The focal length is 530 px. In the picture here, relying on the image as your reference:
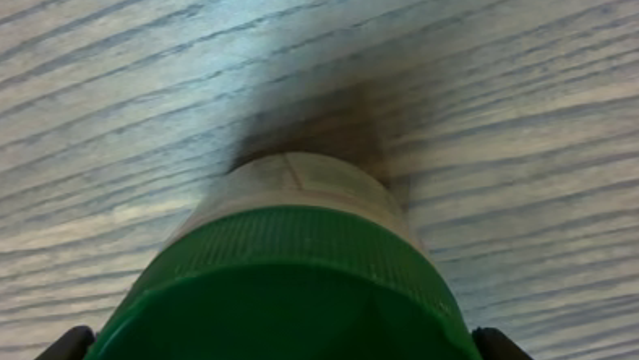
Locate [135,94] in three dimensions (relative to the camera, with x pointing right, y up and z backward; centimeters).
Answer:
(-5.8, 2.7, -16.2)

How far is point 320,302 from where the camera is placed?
69 mm

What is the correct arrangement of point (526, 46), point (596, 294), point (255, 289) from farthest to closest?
1. point (596, 294)
2. point (526, 46)
3. point (255, 289)

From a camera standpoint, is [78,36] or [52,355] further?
[78,36]

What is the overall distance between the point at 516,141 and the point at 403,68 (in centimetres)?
4.2

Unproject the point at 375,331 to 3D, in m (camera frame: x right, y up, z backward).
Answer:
(0.007, -0.020, -0.070)

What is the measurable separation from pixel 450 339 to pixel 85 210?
0.462 feet

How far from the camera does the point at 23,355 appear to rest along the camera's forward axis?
191 mm

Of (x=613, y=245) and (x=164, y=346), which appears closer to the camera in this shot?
(x=164, y=346)

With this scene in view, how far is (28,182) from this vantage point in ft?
0.562

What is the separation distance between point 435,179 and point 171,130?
0.085 m

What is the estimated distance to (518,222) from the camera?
172mm

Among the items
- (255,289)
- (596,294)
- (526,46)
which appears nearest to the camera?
(255,289)

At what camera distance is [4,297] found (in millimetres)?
184

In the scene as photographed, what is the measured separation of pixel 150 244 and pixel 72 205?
29 millimetres

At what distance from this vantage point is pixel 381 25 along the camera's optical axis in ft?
0.509

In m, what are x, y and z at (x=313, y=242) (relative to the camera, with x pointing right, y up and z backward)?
(-0.001, -0.009, -0.075)

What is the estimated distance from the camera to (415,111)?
162 mm

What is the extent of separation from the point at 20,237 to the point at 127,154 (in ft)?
0.165

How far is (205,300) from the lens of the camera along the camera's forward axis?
0.227ft

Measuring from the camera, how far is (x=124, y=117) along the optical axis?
0.165 m
